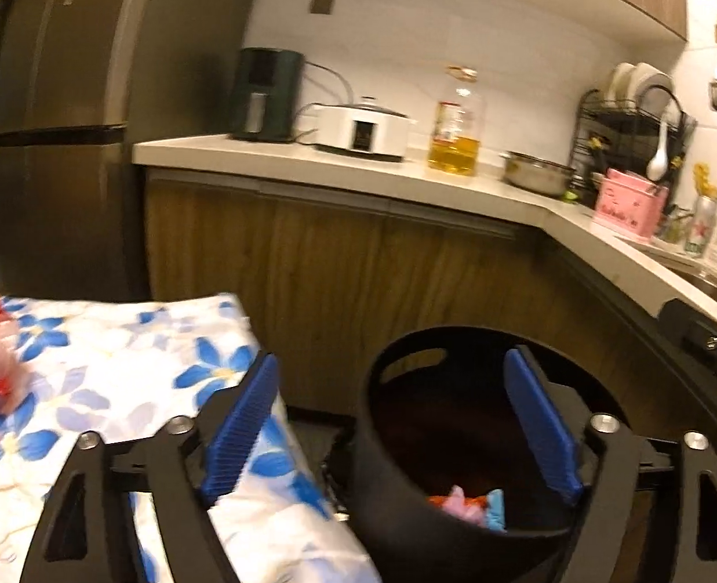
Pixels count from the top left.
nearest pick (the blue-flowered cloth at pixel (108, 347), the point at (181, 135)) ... The blue-flowered cloth at pixel (108, 347).
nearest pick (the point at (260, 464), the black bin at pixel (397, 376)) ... The point at (260, 464).
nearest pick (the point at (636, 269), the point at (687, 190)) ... The point at (636, 269).
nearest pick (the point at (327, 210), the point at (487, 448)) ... The point at (487, 448).
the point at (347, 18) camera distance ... 39.2 in.
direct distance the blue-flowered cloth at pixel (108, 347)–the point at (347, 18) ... 49.5 in.
